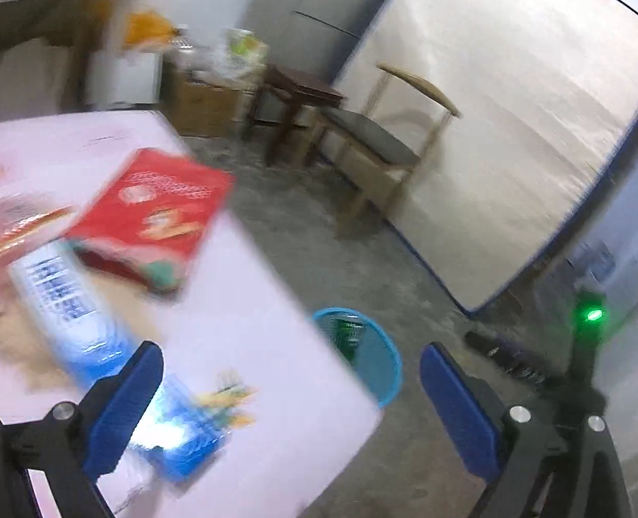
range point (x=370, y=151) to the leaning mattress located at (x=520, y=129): 73.9 centimeters.
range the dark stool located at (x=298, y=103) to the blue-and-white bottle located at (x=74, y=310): 132.8 centimeters.
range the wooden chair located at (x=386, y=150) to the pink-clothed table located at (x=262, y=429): 113.6 centimeters.
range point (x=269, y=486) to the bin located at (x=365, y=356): 60.1 centimeters.
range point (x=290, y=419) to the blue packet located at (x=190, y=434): 8.5 centimeters.
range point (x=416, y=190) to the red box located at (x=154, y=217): 142.2 centimeters.
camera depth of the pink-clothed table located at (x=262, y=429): 21.2 centimeters.
